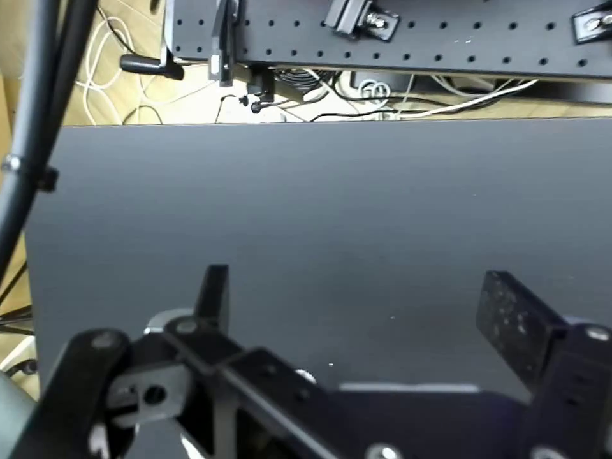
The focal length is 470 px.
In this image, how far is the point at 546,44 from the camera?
1.457 feet

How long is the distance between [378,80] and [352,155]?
78.4 centimetres

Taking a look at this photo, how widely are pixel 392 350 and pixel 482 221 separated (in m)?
0.176

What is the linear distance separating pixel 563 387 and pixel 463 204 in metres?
0.418

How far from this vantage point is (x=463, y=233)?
0.496m

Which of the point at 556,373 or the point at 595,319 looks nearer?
the point at 556,373

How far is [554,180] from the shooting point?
46.1 cm

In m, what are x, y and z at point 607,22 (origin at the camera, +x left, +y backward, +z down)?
(-0.251, -0.414, -0.173)

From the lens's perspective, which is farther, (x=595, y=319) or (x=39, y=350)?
(x=39, y=350)

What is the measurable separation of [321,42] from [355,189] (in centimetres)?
16.3

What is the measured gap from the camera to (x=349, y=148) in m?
0.522

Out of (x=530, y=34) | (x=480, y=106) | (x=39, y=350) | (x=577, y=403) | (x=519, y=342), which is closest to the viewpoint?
(x=577, y=403)

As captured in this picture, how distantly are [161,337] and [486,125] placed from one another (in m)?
0.435

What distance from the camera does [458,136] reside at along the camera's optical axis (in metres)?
0.483

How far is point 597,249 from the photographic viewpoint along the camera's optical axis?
18.07 inches

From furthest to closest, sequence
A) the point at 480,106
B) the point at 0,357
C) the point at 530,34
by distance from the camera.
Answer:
the point at 0,357, the point at 480,106, the point at 530,34

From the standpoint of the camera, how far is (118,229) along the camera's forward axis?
0.651 metres

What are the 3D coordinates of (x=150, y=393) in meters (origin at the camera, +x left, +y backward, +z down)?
(0.038, -0.111, 0.040)

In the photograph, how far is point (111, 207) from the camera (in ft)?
2.130

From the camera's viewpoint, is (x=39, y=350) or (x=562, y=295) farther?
(x=39, y=350)

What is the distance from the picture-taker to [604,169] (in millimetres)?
446

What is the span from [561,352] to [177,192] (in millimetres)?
555

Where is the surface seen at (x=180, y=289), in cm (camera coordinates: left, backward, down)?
(17.3, -63.1, 8.3)
